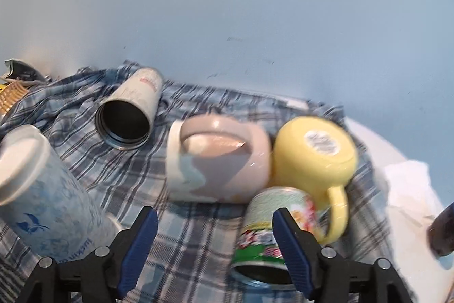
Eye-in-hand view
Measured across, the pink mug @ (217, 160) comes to eighty-nine millimetres.
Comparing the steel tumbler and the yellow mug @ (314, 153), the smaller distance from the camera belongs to the yellow mug.
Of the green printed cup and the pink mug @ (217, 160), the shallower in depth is the green printed cup.
